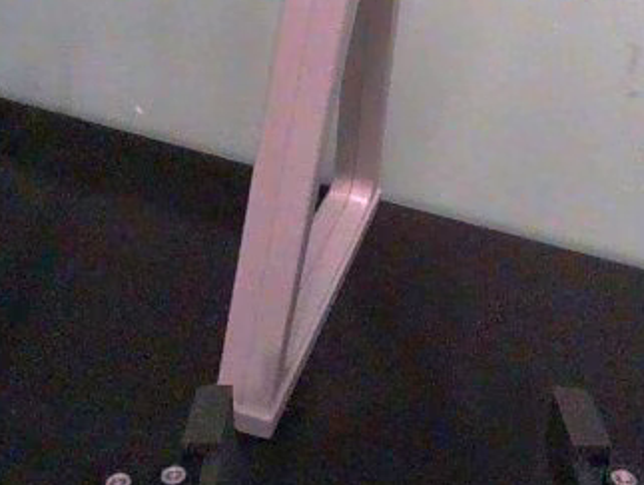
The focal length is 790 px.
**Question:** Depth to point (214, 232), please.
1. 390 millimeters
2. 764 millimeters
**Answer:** 1. 390 millimeters

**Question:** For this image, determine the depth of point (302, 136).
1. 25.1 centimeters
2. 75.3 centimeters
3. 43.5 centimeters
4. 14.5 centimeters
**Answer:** 1. 25.1 centimeters

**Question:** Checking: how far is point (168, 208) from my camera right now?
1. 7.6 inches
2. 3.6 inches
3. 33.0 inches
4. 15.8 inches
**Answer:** 4. 15.8 inches

